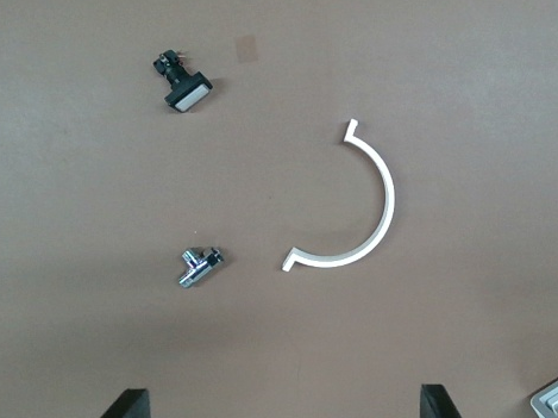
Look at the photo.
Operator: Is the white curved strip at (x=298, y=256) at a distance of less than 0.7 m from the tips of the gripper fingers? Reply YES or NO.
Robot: YES.
